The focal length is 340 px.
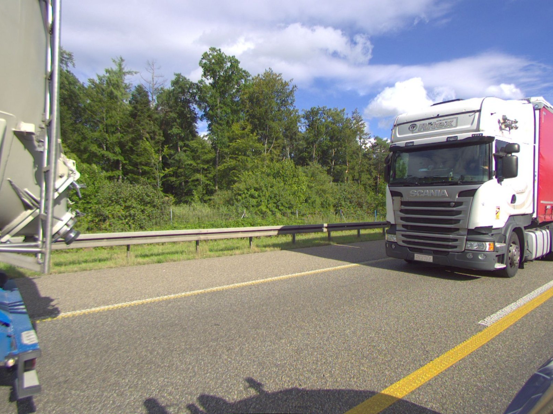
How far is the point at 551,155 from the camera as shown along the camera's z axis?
8.69 metres

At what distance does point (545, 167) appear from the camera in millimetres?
8488

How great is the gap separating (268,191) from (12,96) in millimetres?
20196

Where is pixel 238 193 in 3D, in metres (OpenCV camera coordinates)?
(-2.63, -0.93, 23.74)

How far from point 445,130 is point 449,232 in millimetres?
2040

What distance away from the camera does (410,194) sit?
7.71 metres

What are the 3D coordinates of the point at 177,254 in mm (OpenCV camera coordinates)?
(-2831, 1300, 9697)

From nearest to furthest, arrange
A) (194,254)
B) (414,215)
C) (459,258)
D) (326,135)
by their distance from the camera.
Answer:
(459,258) → (414,215) → (194,254) → (326,135)

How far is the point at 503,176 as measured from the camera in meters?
6.77

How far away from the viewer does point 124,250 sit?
35.4 ft

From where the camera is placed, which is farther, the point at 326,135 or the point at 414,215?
the point at 326,135

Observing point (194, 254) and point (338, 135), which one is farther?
point (338, 135)

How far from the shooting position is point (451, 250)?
711 centimetres

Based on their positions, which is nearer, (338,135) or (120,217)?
(120,217)

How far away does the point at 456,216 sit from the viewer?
6991 millimetres

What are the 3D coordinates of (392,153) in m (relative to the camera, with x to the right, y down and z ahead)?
(2.70, -1.22, 8.04)

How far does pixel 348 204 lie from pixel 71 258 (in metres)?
20.2

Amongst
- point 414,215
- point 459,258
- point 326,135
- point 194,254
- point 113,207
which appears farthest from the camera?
point 326,135

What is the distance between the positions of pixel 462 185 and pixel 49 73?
6.98 m

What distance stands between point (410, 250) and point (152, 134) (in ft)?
192

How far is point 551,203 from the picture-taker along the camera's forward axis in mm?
8700

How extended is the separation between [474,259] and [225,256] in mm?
6035

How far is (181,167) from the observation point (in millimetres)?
65857
